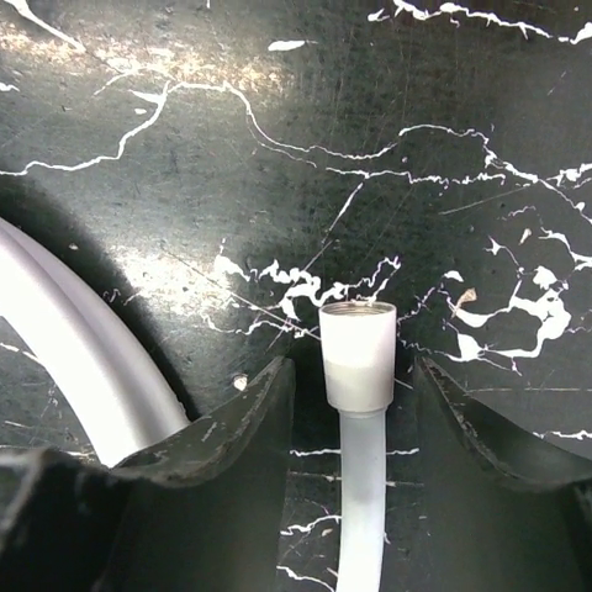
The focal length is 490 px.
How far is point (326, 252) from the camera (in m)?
0.15
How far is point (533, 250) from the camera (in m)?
0.16
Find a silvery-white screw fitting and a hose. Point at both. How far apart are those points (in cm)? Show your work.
Silvery-white screw fitting: at (358, 352), depth ≈ 13.6 cm
Hose: at (47, 321), depth ≈ 12.1 cm
Difference across the image ≈ 7.9 cm
Depth difference = 13.6 - 12.1 = 1.5 cm
Total distance = sqrt(difference across the image^2 + depth difference^2) = sqrt(7.9^2 + 1.5^2) = 8.0 cm
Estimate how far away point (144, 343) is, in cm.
14.7
